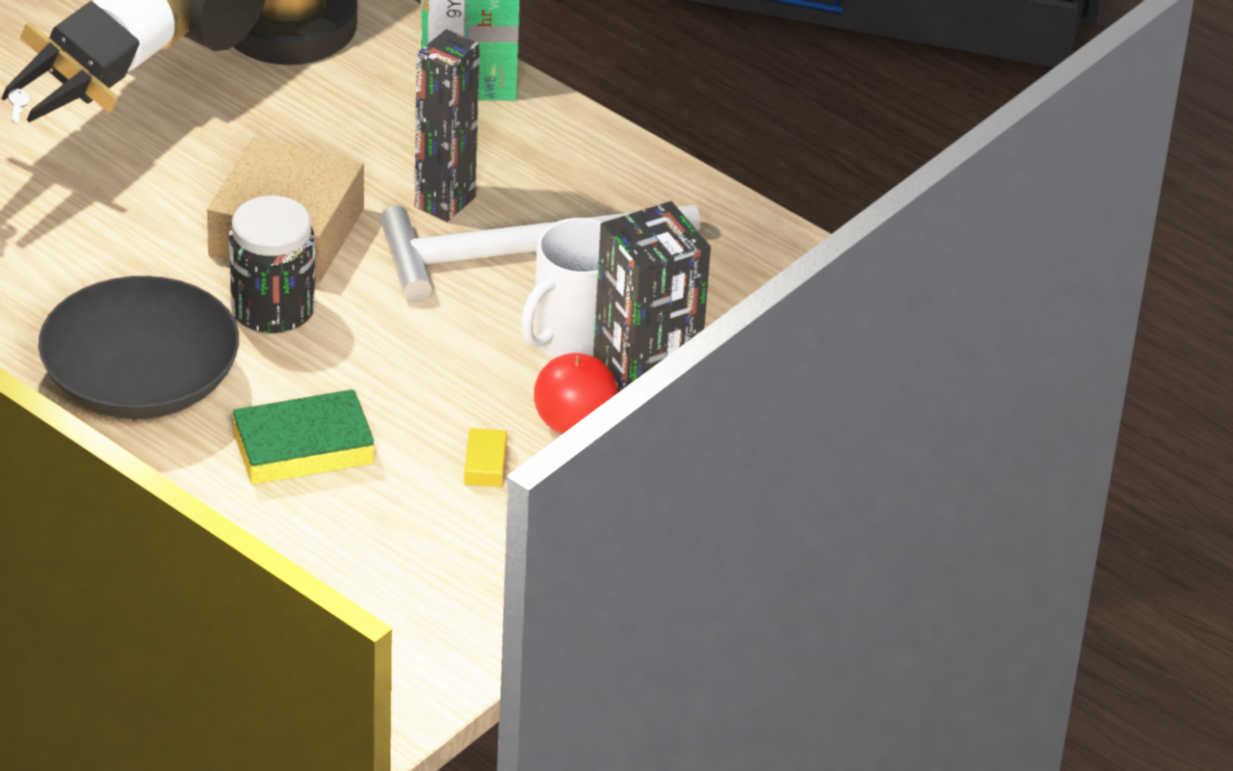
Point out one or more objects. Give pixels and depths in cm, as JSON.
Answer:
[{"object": "box", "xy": [648, 289], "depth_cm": 344.5}, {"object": "jar", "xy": [272, 264], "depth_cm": 355.3}]

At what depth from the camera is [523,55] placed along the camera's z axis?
538.6cm

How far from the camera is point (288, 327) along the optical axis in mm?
3607

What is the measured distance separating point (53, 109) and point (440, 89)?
35.6 centimetres

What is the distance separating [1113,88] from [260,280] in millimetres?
798

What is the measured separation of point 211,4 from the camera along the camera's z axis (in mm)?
3749

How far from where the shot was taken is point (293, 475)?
3.469m

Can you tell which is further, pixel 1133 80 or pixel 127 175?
pixel 127 175

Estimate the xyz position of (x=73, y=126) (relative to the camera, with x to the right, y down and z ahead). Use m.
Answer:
(-0.523, -0.249, 3.827)

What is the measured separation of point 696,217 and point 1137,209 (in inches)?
18.81

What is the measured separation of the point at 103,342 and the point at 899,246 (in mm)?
837

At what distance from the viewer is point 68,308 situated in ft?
11.700

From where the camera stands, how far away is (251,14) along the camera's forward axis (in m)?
3.816

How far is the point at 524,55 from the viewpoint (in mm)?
5387

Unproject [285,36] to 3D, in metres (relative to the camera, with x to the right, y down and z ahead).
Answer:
(-0.324, -0.342, 3.892)

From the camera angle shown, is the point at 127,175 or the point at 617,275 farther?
the point at 127,175

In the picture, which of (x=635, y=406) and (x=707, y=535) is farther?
(x=707, y=535)

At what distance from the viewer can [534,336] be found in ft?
11.695
